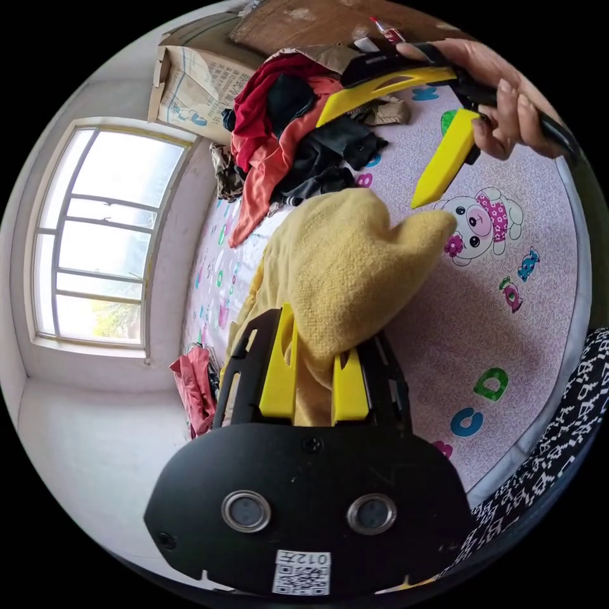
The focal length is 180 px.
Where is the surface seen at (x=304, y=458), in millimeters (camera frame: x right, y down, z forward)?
(0, 45, 43)

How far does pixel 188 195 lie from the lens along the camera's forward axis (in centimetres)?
128.9

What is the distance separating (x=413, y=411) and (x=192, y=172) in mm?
2153

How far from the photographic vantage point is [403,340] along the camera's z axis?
22.4cm

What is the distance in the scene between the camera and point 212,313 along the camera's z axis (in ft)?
2.801

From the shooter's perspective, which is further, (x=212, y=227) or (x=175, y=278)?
(x=175, y=278)

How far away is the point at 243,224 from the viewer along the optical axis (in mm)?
632

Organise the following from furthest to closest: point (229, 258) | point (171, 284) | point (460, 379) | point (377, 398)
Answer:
point (171, 284), point (229, 258), point (460, 379), point (377, 398)

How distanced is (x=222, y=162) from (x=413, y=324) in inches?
34.78

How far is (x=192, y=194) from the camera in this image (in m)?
1.306

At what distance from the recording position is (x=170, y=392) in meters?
1.788

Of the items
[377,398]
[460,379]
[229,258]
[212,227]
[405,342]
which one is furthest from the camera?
[212,227]

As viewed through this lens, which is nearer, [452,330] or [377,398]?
[377,398]

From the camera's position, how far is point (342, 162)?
32.5 cm

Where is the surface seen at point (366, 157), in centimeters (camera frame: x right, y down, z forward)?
(12.4, -31.1, 27.6)

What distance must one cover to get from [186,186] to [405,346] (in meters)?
2.036

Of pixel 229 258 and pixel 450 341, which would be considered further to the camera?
pixel 229 258

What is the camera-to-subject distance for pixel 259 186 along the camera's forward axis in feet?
1.498

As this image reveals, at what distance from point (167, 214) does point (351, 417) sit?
2007 mm

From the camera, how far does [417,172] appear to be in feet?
0.696

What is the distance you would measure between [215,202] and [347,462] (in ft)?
5.838

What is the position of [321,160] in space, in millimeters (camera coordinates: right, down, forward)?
(35, -346, 330)

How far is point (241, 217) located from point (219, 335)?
20.24 inches
